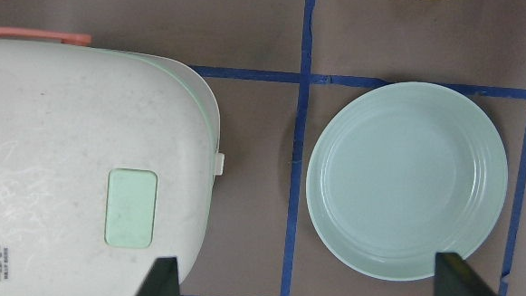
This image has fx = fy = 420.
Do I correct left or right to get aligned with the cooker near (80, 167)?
left
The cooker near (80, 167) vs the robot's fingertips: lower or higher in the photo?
higher
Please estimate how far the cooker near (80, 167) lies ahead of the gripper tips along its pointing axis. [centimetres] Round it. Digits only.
7
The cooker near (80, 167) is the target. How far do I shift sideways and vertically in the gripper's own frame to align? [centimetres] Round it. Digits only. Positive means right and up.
[-12, 2]
